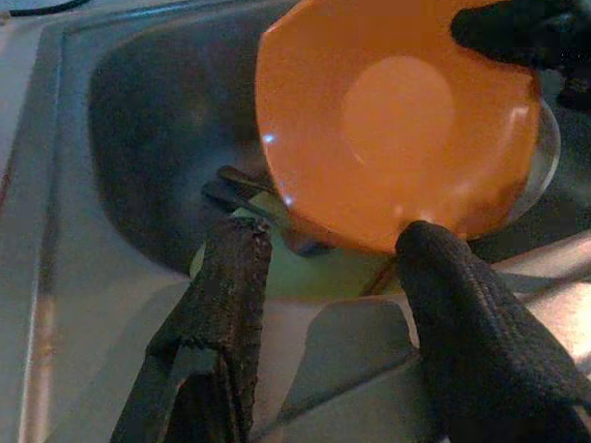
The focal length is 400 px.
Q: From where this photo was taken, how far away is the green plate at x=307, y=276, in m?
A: 0.330 meters.
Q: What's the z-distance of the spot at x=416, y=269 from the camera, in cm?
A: 8.9 centimeters.
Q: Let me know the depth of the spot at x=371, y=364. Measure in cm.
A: 9.3 centimeters.
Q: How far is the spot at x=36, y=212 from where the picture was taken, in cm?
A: 15.9 centimeters.
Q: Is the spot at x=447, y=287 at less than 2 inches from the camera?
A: No.
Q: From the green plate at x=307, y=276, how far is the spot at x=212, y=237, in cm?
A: 24.4 centimeters.
